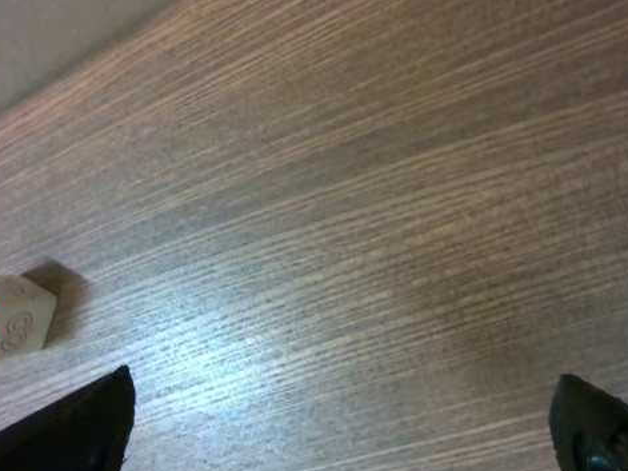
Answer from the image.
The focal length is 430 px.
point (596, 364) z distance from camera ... 137mm
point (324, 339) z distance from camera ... 168mm
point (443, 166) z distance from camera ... 157mm
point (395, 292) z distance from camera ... 160mm
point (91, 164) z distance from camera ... 211mm
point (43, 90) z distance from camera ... 223mm
